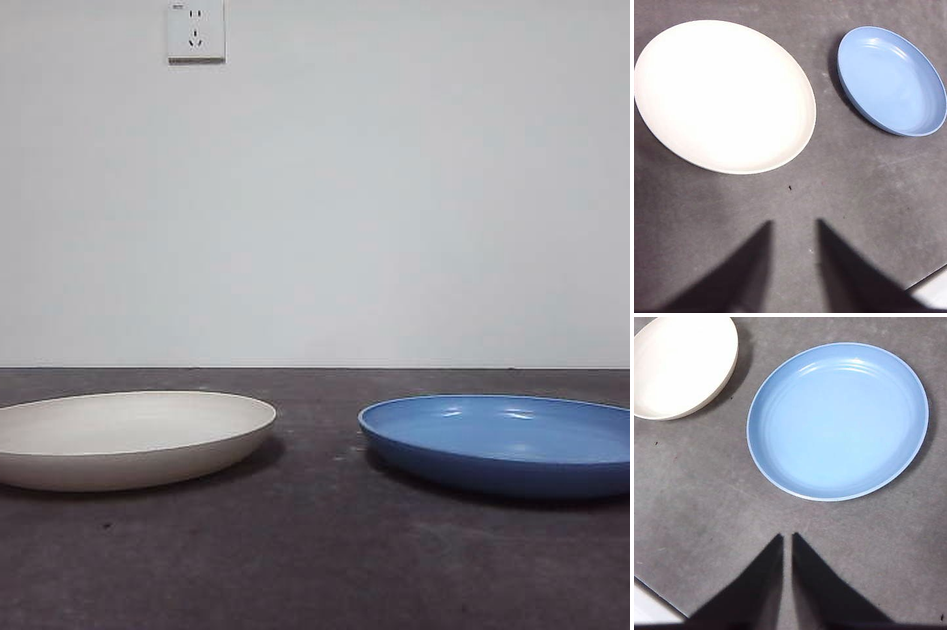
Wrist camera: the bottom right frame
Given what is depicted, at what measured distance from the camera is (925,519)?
291 millimetres

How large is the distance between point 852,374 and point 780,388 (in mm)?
91

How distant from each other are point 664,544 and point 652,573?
1.33 inches

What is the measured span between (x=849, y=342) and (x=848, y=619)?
1.274 feet

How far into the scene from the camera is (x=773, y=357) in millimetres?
412

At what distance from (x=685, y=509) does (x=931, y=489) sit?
0.28m

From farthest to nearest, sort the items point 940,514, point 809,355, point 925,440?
point 809,355 → point 925,440 → point 940,514

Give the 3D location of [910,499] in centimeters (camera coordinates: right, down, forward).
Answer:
(12.2, 2.6, 30.1)

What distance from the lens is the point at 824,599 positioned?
0.246ft

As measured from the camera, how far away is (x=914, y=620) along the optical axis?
10.40 inches

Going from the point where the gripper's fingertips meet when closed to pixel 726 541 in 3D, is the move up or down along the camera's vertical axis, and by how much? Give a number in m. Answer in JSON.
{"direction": "down", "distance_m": 0.048}

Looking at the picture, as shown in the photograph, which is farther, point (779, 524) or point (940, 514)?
point (779, 524)

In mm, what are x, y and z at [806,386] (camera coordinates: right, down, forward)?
(20, -110, 372)

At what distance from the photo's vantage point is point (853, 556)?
11.61 inches

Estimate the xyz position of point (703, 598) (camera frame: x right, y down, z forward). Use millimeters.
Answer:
(-93, 134, 316)

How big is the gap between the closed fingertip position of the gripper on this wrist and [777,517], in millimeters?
207

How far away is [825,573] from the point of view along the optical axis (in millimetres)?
88

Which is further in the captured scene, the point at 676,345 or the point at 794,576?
the point at 676,345

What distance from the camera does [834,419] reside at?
0.35 metres

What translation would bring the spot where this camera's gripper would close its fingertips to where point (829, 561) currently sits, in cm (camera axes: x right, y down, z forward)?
(4.1, 6.0, 17.6)

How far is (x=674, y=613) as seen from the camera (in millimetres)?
319

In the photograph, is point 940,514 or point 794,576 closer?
point 794,576

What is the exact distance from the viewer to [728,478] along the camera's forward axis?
0.36 meters

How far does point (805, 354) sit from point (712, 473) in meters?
0.19

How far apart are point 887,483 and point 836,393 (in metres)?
0.13

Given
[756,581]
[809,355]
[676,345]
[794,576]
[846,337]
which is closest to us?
[756,581]

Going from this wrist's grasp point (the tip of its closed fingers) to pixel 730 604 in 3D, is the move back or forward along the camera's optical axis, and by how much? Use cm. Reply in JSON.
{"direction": "back", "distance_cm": 5.0}
